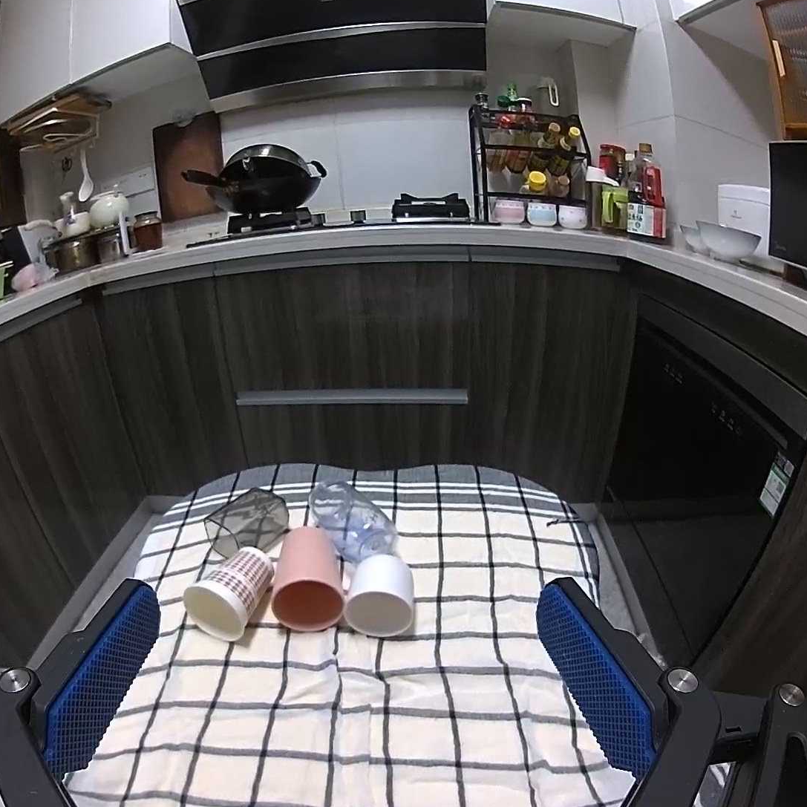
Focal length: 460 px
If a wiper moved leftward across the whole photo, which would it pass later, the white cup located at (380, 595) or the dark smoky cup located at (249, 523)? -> the dark smoky cup
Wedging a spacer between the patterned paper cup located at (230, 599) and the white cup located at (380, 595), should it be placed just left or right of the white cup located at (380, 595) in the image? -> left
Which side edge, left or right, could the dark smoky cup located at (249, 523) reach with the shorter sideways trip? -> left
